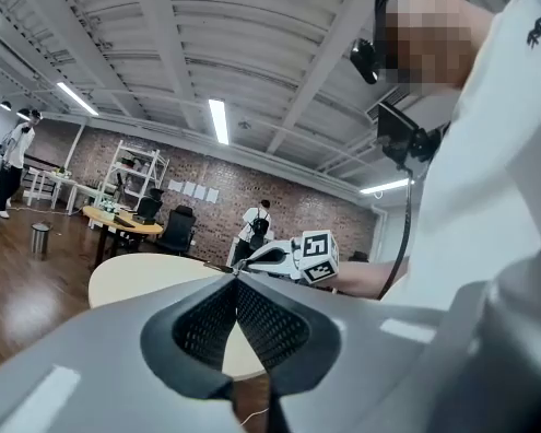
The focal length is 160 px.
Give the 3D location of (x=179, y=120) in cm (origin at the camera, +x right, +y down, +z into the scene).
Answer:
(-178.7, -193.4, 266.8)

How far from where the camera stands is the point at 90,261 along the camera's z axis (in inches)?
47.69

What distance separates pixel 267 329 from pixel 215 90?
2541mm

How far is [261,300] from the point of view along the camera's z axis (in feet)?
0.294

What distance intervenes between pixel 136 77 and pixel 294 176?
3.350 meters

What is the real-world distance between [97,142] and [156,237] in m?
2.798

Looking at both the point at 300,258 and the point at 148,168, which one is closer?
the point at 300,258

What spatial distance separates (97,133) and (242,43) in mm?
3831

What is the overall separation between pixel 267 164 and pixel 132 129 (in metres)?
3.048

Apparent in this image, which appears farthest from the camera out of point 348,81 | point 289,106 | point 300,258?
point 289,106

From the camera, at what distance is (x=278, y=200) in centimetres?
338.5

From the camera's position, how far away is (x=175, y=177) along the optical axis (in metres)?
2.896

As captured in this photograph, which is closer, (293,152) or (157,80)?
(157,80)

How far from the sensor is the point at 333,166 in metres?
3.040

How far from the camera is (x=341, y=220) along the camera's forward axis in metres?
3.714

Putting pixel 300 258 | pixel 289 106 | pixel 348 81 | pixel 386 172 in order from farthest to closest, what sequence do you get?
pixel 386 172 → pixel 289 106 → pixel 348 81 → pixel 300 258

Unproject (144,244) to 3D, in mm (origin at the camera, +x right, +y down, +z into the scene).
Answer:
(-2023, 514, 2231)

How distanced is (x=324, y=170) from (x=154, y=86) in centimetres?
343.3

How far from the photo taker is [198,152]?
2.895m

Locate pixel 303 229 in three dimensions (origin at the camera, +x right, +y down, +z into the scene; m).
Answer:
(0.688, 0.266, 3.516)

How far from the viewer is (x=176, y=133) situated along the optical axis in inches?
104.34

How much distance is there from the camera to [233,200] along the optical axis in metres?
3.196
